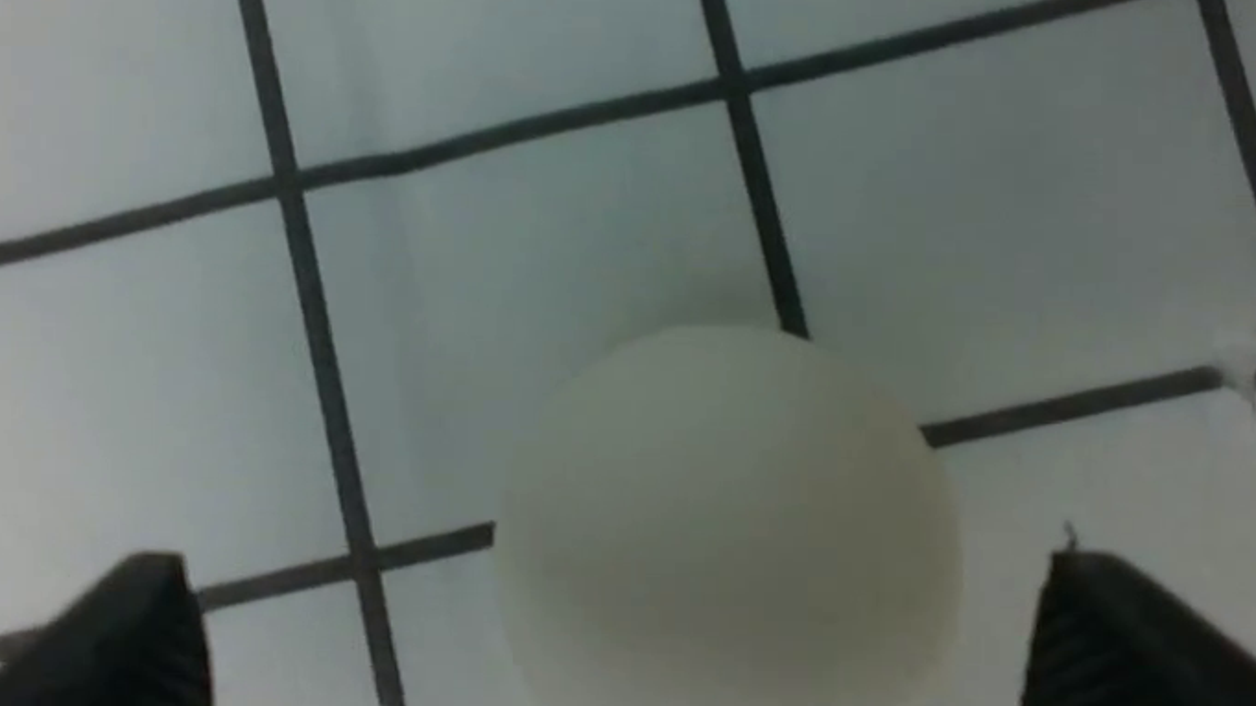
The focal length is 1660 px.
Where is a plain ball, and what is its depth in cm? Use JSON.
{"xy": [731, 563], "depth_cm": 14.4}
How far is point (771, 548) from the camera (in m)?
0.143
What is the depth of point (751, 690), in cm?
14.7
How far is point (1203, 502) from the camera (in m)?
0.161
